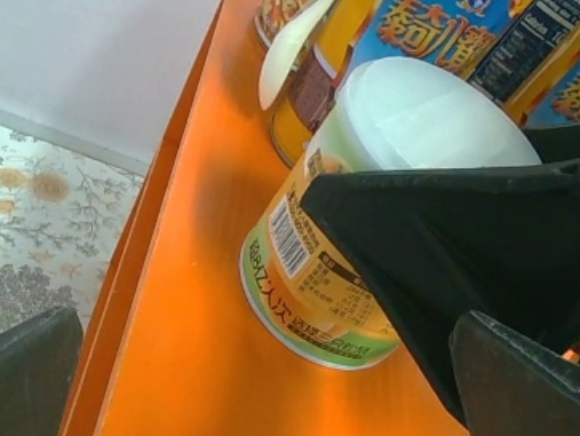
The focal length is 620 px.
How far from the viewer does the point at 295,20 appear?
10.54 inches

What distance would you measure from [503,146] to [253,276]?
95 millimetres

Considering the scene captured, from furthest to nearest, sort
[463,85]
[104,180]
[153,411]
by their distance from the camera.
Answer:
[104,180], [463,85], [153,411]

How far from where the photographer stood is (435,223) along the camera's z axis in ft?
0.519

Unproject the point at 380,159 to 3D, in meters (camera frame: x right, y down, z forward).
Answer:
(0.025, -0.016, 0.173)

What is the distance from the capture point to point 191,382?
19.7 cm

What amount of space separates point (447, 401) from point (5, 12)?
62.7cm

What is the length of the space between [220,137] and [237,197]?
36mm

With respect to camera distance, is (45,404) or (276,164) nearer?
(45,404)

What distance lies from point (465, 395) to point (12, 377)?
0.096 meters

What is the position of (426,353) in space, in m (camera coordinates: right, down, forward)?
(0.035, 0.035, 0.161)

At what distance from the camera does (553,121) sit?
27.6 cm

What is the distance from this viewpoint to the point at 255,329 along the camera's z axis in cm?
22.2

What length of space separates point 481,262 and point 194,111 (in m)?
0.173

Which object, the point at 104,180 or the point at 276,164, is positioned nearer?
the point at 276,164

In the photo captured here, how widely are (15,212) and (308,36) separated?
1.511 feet

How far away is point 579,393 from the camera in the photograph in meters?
0.092

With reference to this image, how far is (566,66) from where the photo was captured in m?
0.270

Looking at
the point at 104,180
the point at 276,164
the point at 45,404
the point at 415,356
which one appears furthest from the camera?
the point at 104,180

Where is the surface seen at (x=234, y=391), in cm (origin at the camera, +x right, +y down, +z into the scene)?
(-1.8, 5.7, 20.2)

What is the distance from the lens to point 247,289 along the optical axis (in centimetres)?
22.8

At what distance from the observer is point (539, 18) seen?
12.55 inches

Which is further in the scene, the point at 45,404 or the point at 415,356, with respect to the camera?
the point at 415,356
